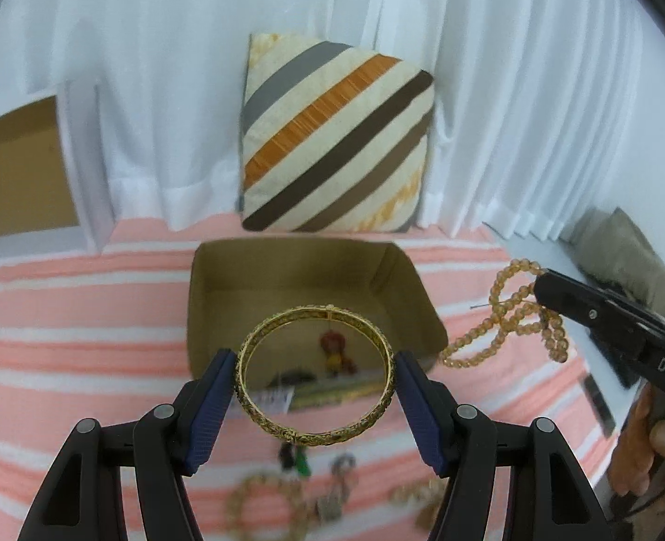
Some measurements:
### Find how much deeper pixel (184, 323) is than pixel (342, 389) in this image. Use centimeters. Number only.
7.4

### Of the two, pixel (371, 305) and pixel (242, 416), which is closest to the camera?
pixel (242, 416)

### From where this photo was taken, how far away is pixel (419, 242)? Use centimeters. Number only.
65.4

### From where this photo was taken, how far away is pixel (150, 399)? Use centimeters. Number only.
26.3

### Pixel (395, 249) — depth? Use centimeters. Number only.
43.7

